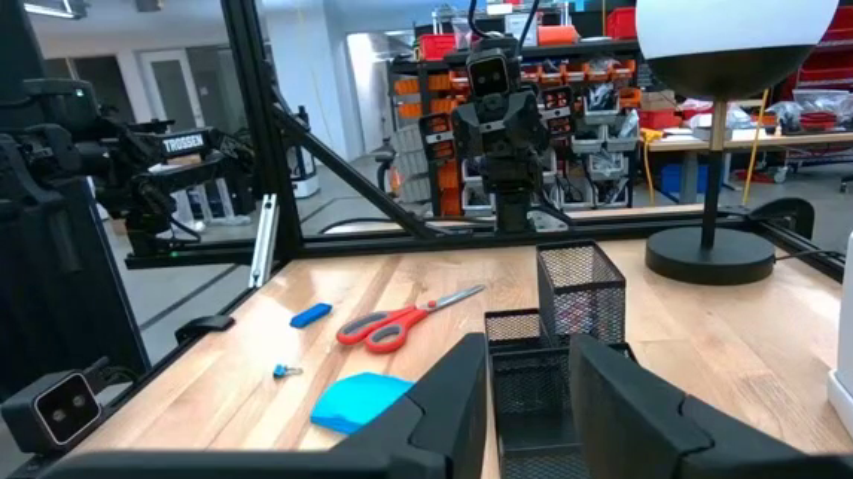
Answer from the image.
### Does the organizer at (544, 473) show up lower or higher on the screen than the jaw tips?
In the picture, the organizer at (544, 473) appears lower than the jaw tips.

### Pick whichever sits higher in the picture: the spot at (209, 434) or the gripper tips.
In the picture, the gripper tips appear higher than the spot at (209, 434).

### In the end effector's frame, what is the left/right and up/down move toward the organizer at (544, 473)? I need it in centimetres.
It's 3cm to the right and 17cm down.

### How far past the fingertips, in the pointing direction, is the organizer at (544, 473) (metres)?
Roughly 0.15m ahead of the tips.

